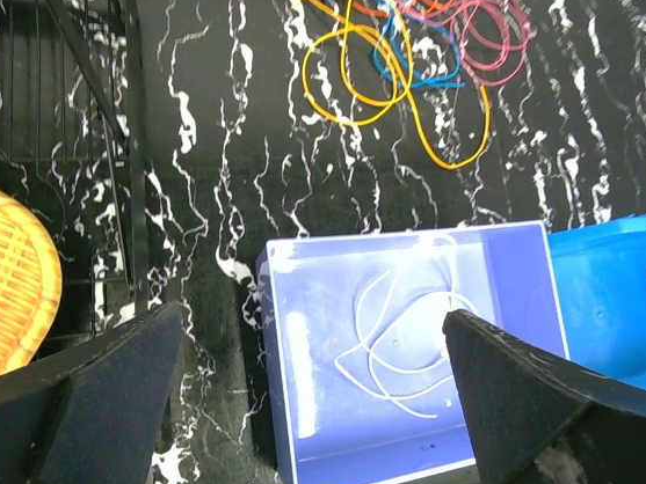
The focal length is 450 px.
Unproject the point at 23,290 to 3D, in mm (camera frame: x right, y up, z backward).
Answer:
(-177, -28, -263)

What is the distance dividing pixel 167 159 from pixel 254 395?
0.654 ft

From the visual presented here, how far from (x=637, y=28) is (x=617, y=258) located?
0.982ft

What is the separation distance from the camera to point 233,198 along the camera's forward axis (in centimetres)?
37.2

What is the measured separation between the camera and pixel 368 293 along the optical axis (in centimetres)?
38.0

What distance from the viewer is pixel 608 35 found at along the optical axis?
1.760 ft

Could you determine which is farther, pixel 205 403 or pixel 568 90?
pixel 568 90

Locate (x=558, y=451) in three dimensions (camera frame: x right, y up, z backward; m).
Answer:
(0.043, -0.038, -0.081)

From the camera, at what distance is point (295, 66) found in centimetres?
41.3

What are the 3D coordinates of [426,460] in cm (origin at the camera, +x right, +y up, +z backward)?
(7.2, -15.3, -31.0)

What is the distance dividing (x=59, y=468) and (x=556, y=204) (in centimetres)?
48.6

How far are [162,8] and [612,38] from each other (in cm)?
50.2

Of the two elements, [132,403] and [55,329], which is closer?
[132,403]

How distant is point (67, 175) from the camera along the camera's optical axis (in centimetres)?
34.0

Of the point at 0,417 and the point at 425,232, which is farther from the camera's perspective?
the point at 425,232

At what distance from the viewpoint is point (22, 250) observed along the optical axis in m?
0.27

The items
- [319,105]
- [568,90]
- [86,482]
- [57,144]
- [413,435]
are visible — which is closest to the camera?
[86,482]

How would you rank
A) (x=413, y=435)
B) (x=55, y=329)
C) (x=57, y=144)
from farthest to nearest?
(x=413, y=435) → (x=57, y=144) → (x=55, y=329)

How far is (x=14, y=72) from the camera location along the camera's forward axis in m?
0.35

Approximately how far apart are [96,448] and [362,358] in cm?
29.5

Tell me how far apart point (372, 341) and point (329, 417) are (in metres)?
0.07

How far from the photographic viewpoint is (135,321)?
11.9cm

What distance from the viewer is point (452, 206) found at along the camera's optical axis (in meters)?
0.43
